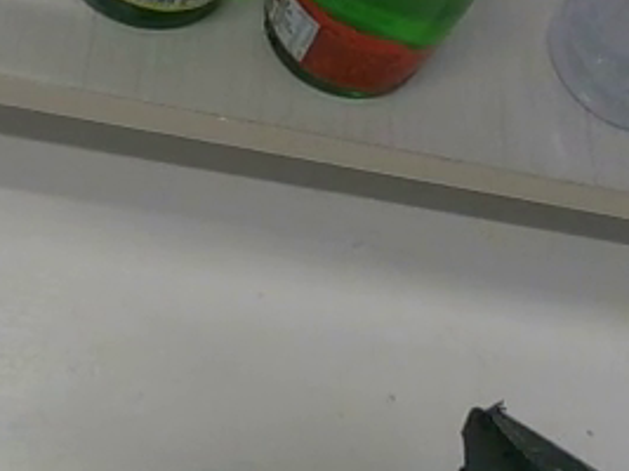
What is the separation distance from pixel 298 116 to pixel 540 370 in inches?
5.84

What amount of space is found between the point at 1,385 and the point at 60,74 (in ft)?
0.355

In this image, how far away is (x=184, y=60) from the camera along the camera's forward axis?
317 millimetres

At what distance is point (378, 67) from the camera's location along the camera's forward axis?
1.029 ft

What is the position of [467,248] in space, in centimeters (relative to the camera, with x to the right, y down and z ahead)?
(6.4, 0.6, 39.6)

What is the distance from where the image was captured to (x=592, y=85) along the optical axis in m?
0.356

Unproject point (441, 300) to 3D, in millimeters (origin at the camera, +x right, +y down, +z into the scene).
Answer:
(51, 27, 380)

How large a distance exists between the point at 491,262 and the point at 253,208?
104 mm

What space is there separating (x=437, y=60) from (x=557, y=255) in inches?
4.36

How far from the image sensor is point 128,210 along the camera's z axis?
1.173 feet

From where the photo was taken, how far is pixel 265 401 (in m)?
0.337

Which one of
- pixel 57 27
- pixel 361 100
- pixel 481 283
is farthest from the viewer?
pixel 481 283

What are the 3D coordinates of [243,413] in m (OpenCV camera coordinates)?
(-0.026, 0.065, 0.333)

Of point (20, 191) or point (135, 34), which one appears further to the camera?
point (20, 191)

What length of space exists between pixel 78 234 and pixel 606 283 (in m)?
0.225

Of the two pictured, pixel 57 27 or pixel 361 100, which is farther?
pixel 361 100

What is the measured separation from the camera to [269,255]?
0.367 m

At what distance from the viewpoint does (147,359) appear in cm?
33.2

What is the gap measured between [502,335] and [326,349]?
7.7 centimetres

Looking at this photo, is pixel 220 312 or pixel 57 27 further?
pixel 220 312

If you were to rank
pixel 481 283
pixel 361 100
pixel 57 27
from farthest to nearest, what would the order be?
pixel 481 283 → pixel 361 100 → pixel 57 27

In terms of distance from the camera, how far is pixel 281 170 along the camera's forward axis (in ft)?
1.269

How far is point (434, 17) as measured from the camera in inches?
11.76
